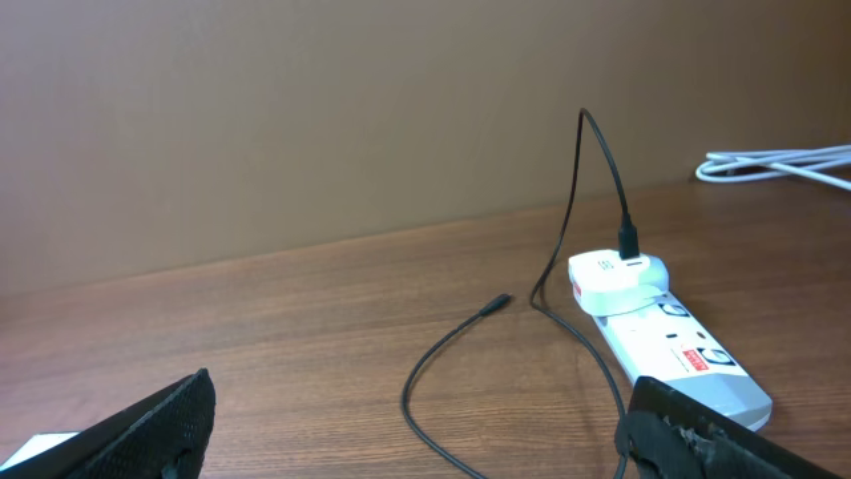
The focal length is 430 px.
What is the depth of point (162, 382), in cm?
43.1
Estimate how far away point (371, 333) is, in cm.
43.2
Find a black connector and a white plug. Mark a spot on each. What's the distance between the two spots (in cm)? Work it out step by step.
Black connector: at (628, 233), depth: about 33.9 cm
White plug: at (618, 285), depth: about 32.9 cm
Gap across the image: about 4.2 cm
Depth gap = 33.9 - 32.9 = 1.0 cm
Total distance = sqrt(gap across the image^2 + depth gap^2) = sqrt(4.2^2 + 1.0^2) = 4.3 cm
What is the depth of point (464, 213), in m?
0.633
